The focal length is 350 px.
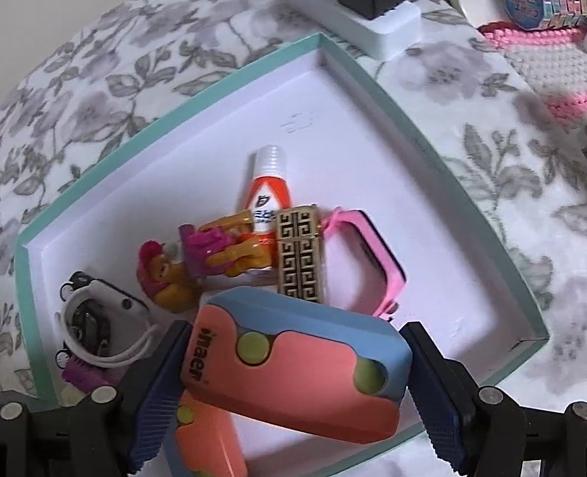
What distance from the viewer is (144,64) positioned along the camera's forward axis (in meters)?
0.284

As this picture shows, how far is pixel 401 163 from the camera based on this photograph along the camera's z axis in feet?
0.652

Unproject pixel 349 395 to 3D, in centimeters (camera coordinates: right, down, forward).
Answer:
(1.7, 4.7, 9.6)

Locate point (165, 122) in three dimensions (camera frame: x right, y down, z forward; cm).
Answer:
(-8.8, -8.0, 21.8)

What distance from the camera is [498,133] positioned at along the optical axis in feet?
0.629

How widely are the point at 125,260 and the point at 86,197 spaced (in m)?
0.064

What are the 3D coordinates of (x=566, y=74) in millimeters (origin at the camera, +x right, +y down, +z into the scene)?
(237, -141, 206)

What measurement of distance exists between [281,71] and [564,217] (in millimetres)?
213

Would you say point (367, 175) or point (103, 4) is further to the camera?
point (103, 4)

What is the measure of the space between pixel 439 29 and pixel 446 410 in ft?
0.898

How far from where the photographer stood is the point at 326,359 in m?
0.101

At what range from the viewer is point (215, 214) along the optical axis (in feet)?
0.708

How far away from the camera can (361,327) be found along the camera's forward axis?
0.343 feet

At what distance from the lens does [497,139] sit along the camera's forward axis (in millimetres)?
191

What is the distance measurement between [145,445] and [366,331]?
2.83 inches

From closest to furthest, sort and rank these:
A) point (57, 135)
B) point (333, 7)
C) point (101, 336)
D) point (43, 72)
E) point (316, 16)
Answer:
point (101, 336) → point (333, 7) → point (316, 16) → point (57, 135) → point (43, 72)

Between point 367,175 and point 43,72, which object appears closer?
point 367,175

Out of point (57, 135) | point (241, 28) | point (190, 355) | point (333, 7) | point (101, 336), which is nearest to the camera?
point (190, 355)

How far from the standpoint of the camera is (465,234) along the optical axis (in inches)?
6.85

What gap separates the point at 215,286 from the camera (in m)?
0.178

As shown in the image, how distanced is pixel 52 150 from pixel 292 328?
0.328 m

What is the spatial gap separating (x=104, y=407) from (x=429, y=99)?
240mm

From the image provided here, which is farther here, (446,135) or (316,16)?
(316,16)
